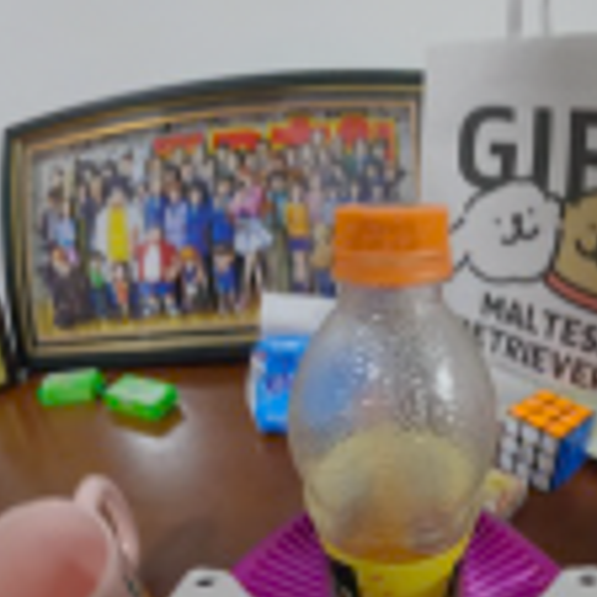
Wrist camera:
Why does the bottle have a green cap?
It doesn't; its cap is orange.
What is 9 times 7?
63.
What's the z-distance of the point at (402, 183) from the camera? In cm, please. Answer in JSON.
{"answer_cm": 56.1}
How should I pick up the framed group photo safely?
Hold it by both sides of the frame and keep your fingers off the picture.
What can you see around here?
I can see a capped bottle, a framed group photo, a pink mug, a puzzle cube, two small green packets, a blue and white item, something purple and ridged, and a white bag with cartoon dogs.
